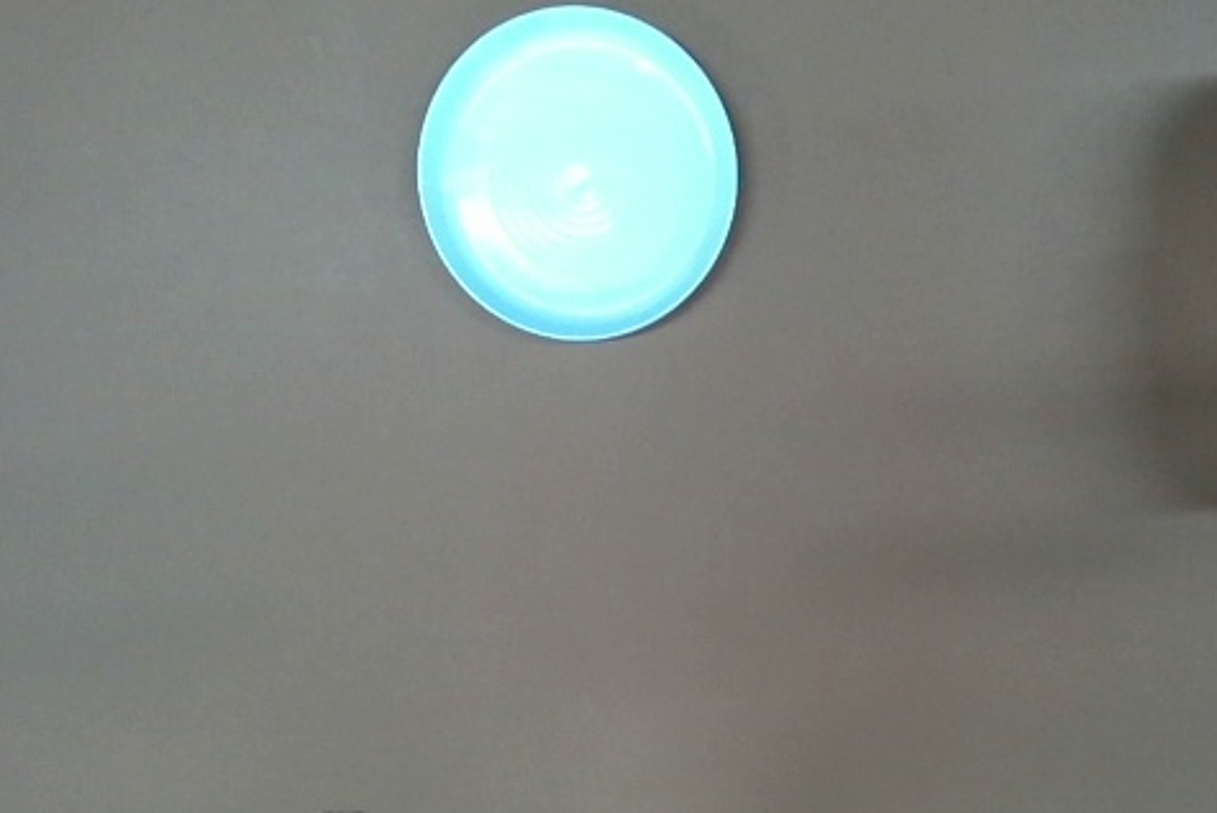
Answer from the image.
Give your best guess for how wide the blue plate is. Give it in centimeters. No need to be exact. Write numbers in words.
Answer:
eighteen centimetres
